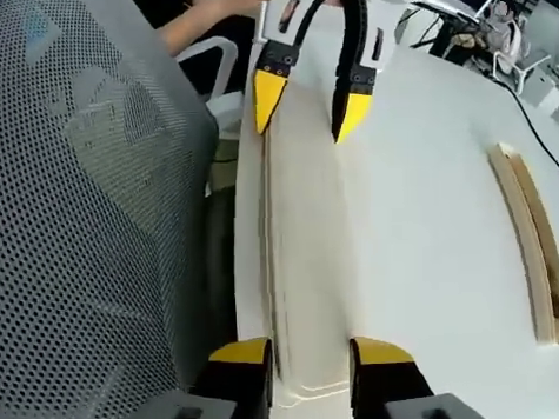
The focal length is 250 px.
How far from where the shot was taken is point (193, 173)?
0.827 feet

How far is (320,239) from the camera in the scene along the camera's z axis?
14.9 cm

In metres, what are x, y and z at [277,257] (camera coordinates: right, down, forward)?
(-0.001, 0.027, 0.138)

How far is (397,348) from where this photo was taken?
0.085 meters

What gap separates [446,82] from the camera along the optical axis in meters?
0.304

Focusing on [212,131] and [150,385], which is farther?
[212,131]

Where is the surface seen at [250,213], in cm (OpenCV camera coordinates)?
(-1.9, 0.3, 16.3)

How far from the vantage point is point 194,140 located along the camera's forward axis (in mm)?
266

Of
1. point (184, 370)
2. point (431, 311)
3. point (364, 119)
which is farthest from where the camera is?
point (364, 119)

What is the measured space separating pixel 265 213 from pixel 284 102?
0.107 m

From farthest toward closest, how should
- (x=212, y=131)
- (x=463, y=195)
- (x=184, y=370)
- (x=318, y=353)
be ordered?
1. (x=212, y=131)
2. (x=463, y=195)
3. (x=184, y=370)
4. (x=318, y=353)

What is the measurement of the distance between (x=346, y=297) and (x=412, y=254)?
0.198 ft

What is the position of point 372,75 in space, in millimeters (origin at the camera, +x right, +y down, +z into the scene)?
(65, -100, 154)

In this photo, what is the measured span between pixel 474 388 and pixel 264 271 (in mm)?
178

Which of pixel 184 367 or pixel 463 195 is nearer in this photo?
pixel 184 367

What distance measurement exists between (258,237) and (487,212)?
0.213 meters

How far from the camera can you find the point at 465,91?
0.305 m

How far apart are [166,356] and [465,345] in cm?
21.8

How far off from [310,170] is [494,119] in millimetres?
367

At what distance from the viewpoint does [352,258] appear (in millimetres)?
147

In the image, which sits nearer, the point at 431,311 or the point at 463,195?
the point at 431,311

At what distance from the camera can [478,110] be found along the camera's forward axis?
278 millimetres

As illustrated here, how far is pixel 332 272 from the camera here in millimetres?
140
